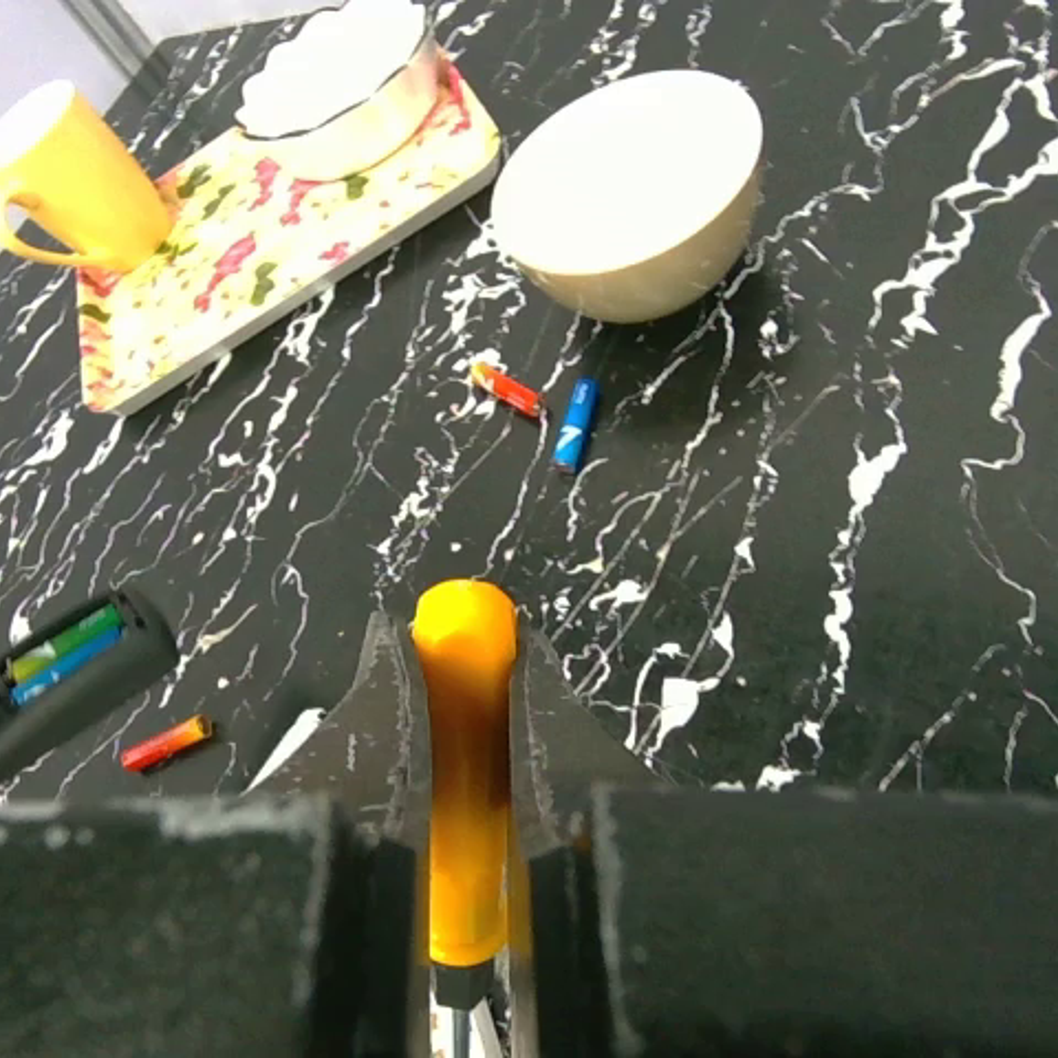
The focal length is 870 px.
gripper aperture needed for the cream bowl at x=624, y=203?
About 0.114 m.
What's the as-the-crow-flies distance from the yellow cup at x=51, y=159 to the red battery at x=188, y=732?
Roughly 0.375 m.
